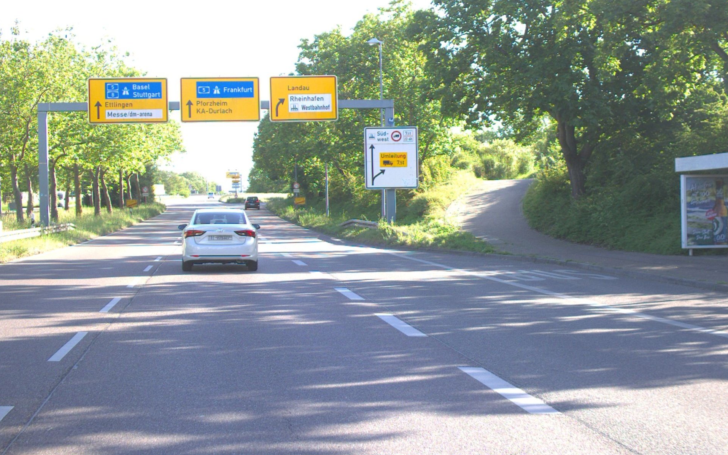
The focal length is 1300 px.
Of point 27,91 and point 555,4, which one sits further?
point 27,91

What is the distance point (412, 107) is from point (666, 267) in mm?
37430

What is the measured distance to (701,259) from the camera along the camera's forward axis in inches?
1189

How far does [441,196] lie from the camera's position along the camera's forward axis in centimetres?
5329

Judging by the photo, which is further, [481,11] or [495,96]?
[495,96]

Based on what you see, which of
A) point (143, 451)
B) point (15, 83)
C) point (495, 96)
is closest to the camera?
point (143, 451)

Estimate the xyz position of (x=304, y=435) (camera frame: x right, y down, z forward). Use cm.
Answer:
(-39, 135, 852)

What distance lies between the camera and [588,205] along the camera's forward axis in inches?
1673

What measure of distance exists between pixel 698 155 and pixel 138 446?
26456 mm

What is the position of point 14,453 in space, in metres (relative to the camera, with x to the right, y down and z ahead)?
(-2.11, 1.36, 7.86)

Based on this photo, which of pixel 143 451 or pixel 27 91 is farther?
pixel 27 91

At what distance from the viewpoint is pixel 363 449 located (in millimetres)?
8048

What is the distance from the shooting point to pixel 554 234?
43.4 meters

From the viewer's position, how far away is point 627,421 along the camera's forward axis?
9152 mm

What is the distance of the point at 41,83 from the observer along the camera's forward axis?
62.2m

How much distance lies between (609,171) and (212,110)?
2155 cm

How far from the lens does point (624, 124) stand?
134 feet

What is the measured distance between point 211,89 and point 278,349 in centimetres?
4456

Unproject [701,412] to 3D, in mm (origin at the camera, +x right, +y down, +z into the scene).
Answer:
(2487, 1355, 9625)

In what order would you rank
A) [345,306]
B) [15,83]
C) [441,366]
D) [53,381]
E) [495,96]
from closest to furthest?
[53,381]
[441,366]
[345,306]
[495,96]
[15,83]

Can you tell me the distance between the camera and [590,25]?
1453 inches

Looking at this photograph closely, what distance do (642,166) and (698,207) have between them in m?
5.07

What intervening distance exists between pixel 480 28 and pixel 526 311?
22042 mm
